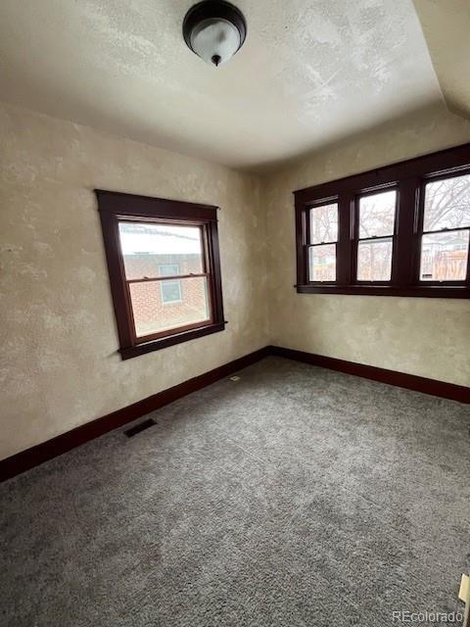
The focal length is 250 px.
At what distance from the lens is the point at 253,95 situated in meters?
1.82

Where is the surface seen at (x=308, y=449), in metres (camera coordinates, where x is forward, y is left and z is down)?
(1.99, -0.58, 1.06)

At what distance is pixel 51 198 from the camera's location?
1.98 meters

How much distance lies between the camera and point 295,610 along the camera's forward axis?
41.6 inches

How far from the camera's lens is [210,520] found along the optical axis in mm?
1469

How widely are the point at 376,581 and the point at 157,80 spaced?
2.94 m

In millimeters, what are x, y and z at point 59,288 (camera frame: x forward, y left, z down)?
(2047, 1415, -201)

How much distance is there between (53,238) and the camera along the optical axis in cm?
200

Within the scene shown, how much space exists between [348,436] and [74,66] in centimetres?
312

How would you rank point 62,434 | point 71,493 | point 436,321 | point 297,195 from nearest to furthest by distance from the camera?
point 71,493, point 62,434, point 436,321, point 297,195

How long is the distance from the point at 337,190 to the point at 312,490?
9.62ft

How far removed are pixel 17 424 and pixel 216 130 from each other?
2.91 m

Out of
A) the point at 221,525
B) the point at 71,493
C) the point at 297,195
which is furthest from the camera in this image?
the point at 297,195

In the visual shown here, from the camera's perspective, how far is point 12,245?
72.3 inches

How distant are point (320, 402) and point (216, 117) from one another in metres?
2.77

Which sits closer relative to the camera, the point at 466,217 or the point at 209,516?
the point at 209,516

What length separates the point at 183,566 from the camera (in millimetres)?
1245

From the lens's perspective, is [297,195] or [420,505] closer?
[420,505]

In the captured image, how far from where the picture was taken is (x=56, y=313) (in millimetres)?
2045

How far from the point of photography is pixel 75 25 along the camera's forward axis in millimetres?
1214

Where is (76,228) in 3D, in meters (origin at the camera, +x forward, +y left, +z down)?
(2.11, 1.31, -0.70)

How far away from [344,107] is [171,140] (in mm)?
1522

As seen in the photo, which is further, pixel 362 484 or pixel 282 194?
pixel 282 194
